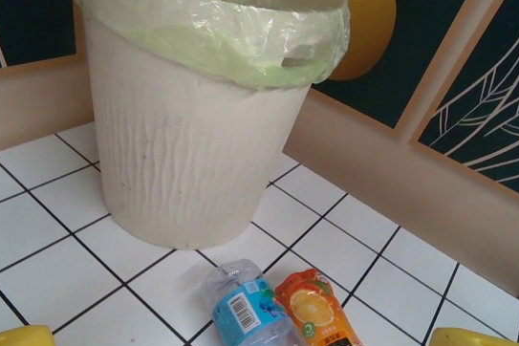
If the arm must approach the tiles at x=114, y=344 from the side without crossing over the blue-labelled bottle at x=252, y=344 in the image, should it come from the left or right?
Left.
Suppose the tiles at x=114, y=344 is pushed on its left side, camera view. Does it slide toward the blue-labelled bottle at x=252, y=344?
Yes.
